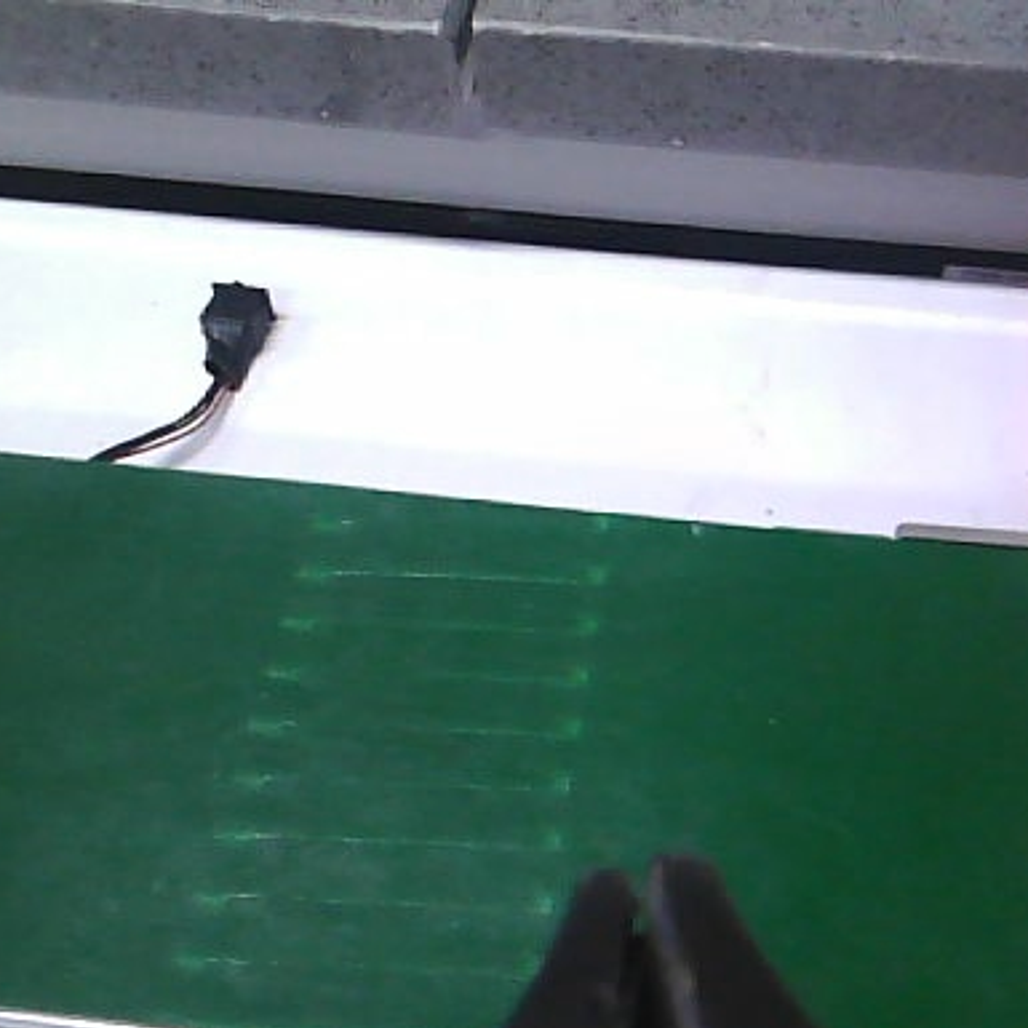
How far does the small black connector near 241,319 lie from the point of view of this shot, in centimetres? Around 47.1 cm.
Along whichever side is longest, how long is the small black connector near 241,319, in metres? Around 0.036 m.
